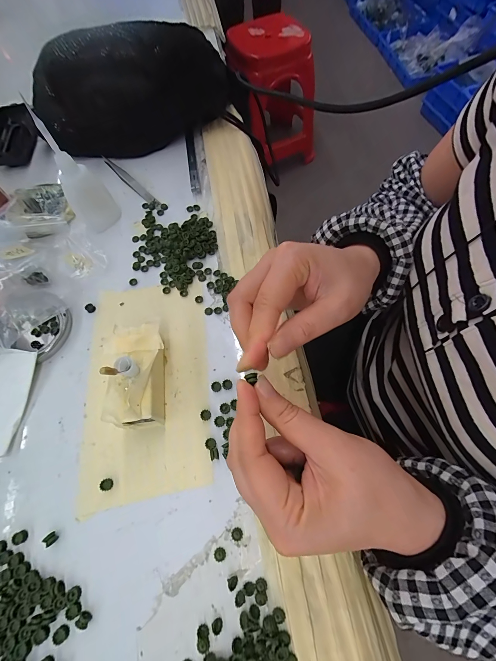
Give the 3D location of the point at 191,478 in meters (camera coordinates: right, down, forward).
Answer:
(-0.044, 0.116, 0.224)

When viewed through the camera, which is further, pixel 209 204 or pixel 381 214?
pixel 209 204

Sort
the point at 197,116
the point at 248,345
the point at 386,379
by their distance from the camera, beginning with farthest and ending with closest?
the point at 197,116 > the point at 386,379 > the point at 248,345

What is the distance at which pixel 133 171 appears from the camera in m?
0.373

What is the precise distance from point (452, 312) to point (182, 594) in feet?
0.872

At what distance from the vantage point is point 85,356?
274 mm

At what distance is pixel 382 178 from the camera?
5.571ft

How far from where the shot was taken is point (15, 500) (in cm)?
22.6

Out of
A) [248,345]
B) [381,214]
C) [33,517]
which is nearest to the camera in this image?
[248,345]

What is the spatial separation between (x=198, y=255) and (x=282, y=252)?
14.5cm

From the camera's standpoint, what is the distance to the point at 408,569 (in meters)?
0.151

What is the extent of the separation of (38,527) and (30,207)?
321mm

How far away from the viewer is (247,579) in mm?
197

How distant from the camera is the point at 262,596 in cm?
19.1

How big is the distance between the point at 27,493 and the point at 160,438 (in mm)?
111

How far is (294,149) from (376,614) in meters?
1.641

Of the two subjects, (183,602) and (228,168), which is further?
(228,168)

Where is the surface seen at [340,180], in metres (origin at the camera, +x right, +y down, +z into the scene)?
(0.531, -0.863, 1.637)

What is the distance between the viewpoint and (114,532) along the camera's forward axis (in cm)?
21.3

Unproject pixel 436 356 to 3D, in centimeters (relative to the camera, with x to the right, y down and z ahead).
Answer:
(13.5, 1.9, 20.5)

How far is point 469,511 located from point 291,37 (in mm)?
1616

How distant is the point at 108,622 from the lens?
19.2 cm

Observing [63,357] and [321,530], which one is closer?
[321,530]
